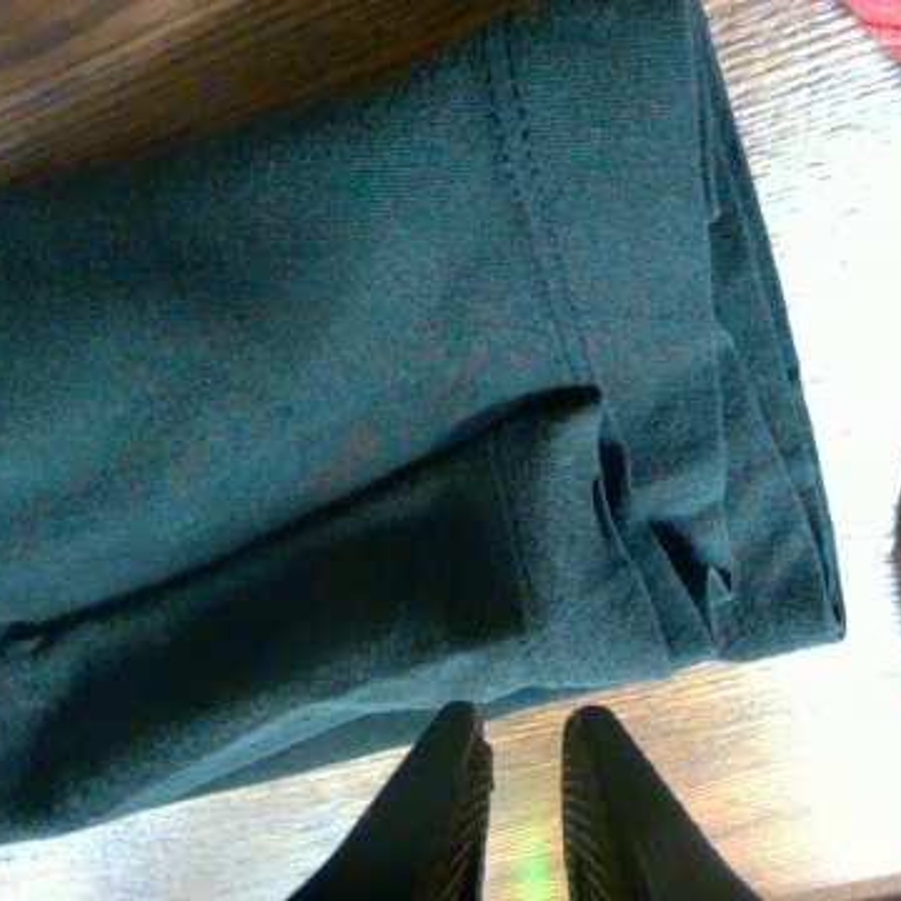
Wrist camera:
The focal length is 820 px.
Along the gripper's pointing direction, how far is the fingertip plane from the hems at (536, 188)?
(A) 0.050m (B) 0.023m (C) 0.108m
A
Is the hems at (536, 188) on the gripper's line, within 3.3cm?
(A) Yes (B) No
B
